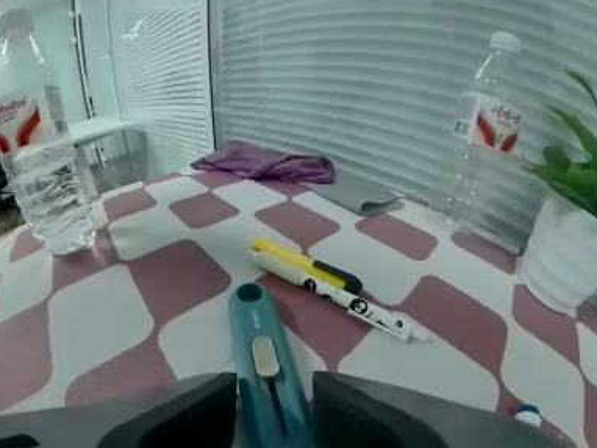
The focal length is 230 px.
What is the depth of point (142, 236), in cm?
22.1
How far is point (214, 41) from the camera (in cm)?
46.6
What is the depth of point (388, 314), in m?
0.142
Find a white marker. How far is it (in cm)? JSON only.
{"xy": [393, 323], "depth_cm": 13.8}
